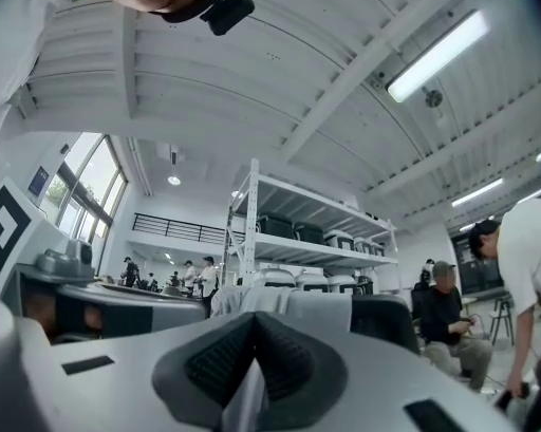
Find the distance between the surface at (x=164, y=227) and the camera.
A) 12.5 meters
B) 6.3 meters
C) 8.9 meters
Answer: B
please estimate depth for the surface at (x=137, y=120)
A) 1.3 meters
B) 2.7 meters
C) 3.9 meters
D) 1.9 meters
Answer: A
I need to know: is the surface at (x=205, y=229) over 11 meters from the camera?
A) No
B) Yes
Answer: A
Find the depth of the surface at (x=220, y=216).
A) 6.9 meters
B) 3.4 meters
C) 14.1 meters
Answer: A
